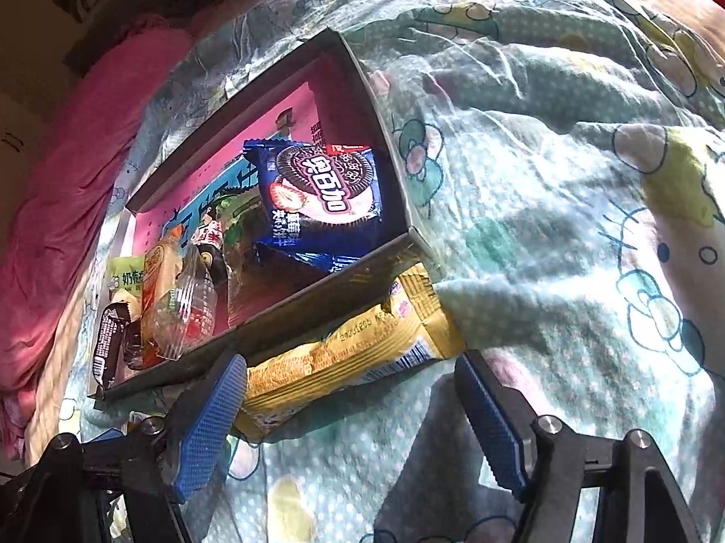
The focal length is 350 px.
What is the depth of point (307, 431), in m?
0.146
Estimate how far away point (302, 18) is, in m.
0.395
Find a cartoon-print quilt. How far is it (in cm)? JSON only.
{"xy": [606, 194], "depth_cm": 11.2}
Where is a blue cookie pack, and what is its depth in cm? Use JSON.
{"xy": [320, 194], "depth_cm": 12.9}
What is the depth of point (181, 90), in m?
0.538
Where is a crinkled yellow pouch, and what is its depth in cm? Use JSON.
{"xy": [407, 331], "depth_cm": 11.6}
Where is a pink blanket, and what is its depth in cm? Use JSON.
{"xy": [86, 174], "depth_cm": 56.5}
